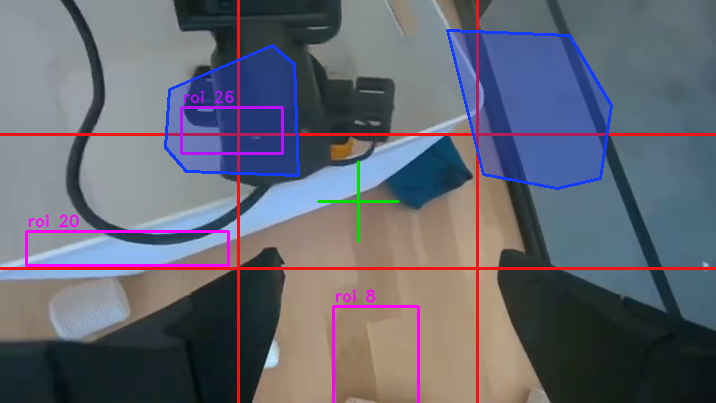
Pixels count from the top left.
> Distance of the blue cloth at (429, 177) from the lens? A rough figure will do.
Somewhere near 18 inches.
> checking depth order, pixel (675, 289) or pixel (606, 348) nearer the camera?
The closer one is pixel (606, 348).
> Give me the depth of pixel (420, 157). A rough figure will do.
I'd say 18 inches.
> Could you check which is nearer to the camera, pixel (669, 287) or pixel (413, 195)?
It looks like pixel (413, 195) is nearer.
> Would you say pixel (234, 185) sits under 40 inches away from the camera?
Yes.
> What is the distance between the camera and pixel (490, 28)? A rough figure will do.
It's 68 inches away.
